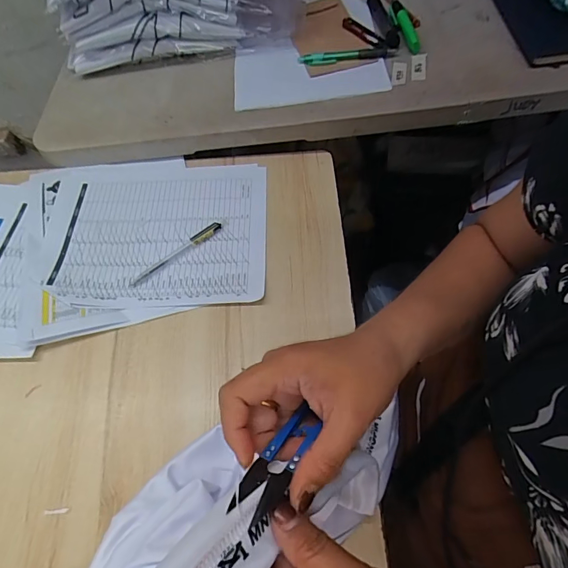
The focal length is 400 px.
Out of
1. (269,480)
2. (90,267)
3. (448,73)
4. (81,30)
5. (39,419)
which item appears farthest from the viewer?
(81,30)

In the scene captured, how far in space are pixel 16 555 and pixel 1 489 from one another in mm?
62

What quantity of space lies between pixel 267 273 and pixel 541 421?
0.311 metres

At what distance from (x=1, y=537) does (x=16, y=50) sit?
46.11 inches

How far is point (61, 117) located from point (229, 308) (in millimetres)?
411

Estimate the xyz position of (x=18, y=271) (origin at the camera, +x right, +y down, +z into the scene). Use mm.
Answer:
(-329, -16, 492)

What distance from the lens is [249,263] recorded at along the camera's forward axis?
488 millimetres

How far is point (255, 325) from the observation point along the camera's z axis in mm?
450

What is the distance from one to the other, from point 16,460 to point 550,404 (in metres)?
0.463

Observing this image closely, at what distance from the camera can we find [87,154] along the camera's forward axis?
56.6 cm

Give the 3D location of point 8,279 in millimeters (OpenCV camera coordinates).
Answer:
(-338, -6, 487)

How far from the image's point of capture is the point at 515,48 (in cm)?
54.7

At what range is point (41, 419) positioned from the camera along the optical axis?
1.349 ft

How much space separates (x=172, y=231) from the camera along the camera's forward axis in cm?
51.8

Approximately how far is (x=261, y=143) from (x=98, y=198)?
238 mm

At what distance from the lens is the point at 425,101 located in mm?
518

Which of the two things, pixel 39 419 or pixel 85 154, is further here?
pixel 85 154

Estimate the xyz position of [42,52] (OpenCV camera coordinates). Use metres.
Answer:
(-0.638, -0.611, 1.049)

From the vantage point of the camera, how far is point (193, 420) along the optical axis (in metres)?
0.408

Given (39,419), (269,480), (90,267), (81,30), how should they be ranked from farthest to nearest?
(81,30) → (90,267) → (39,419) → (269,480)

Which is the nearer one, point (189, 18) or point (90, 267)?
point (90, 267)

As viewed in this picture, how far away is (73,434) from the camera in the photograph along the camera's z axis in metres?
0.403

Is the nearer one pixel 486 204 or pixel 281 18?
pixel 281 18
